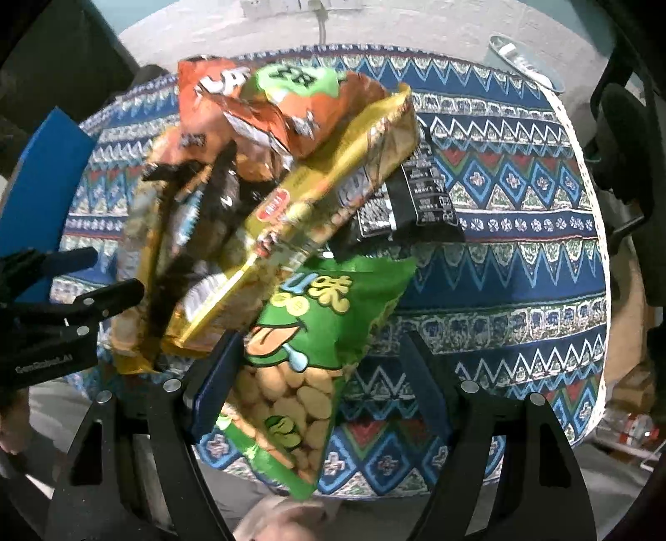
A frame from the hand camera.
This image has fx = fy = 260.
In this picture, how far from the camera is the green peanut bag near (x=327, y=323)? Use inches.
4.3in.
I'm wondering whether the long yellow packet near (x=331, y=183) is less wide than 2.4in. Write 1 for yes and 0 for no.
1
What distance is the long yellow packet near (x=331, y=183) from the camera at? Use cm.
12.5cm.
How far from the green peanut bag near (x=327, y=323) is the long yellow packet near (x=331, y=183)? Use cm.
6.9cm.
